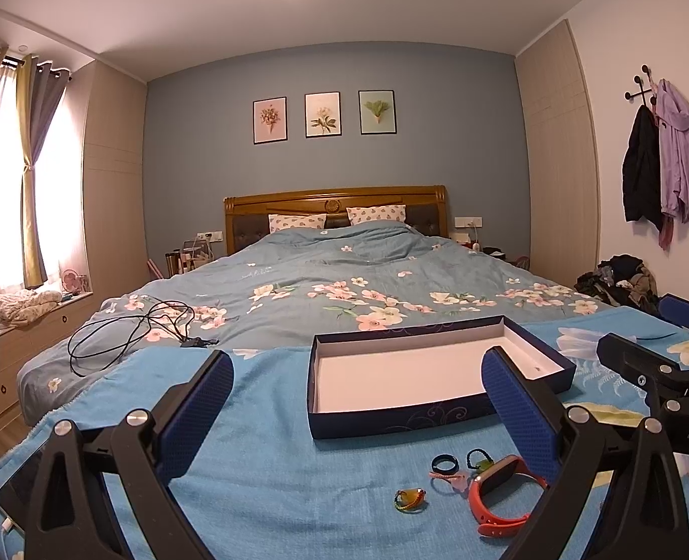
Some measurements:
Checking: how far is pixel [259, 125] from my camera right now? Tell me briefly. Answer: The depth at pixel [259, 125] is 2.30 meters.
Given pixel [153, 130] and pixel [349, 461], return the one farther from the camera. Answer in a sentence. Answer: Comparing how far pixel [153, 130] and pixel [349, 461] are from the camera, the farther is pixel [153, 130].
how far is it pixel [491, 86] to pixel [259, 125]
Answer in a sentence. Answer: Taking depth into account, pixel [491, 86] and pixel [259, 125] are 2.09 meters apart.
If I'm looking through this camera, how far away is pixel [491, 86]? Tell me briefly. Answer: Pixel [491, 86] is at a depth of 2.15 meters.
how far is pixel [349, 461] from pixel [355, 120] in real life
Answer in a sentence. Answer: Pixel [349, 461] lies at a distance from pixel [355, 120] of about 2.50 meters.
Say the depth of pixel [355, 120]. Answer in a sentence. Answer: The distance between the camera and pixel [355, 120] comes out to 2.28 meters.
